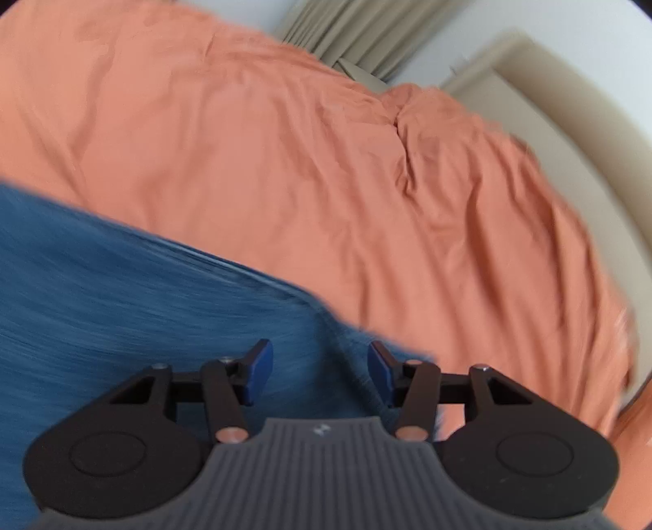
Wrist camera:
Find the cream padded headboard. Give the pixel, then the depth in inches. (542, 121), 26.2 inches
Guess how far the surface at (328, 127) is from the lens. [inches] Approx. 15.8 inches
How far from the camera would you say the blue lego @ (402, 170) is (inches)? Not in the image
